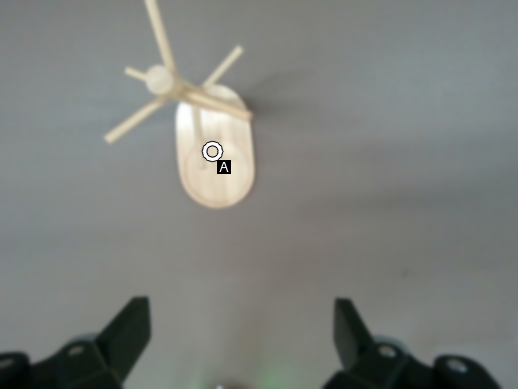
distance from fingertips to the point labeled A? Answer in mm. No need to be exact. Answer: 435 millimeters
